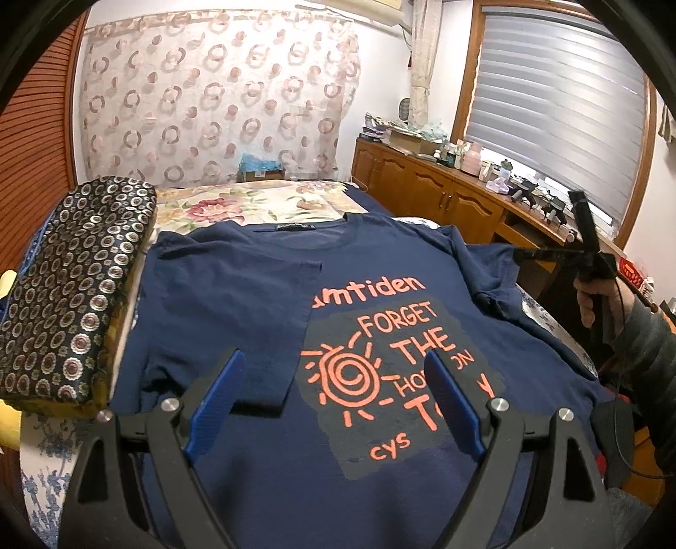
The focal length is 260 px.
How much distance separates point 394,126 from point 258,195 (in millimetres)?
1194

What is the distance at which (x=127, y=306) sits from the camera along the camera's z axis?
0.187m

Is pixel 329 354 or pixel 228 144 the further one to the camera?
pixel 228 144

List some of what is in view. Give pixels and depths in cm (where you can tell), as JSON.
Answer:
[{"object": "folded cloth", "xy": [72, 292]}, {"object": "navy T-shirt", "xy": [237, 304], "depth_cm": 23.2}, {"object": "bed", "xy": [262, 203], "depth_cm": 116.3}]

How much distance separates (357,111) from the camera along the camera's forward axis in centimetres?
194.9

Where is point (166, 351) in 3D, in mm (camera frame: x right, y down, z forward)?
(-135, 57, 171)

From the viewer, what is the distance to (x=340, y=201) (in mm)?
1312

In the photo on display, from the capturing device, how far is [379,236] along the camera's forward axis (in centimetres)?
40.1

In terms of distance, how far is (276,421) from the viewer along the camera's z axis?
156 millimetres

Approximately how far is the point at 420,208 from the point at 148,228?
5.543 feet

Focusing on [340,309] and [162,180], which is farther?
[162,180]

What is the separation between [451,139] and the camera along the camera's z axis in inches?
66.75

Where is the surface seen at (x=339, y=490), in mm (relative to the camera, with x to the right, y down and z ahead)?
(3, 131, 123)

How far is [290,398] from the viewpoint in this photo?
0.173 metres

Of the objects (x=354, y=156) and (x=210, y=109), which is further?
(x=354, y=156)

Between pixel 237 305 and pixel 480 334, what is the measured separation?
10.33 inches

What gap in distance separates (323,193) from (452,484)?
139.5 centimetres

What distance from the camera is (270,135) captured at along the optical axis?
5.828 feet
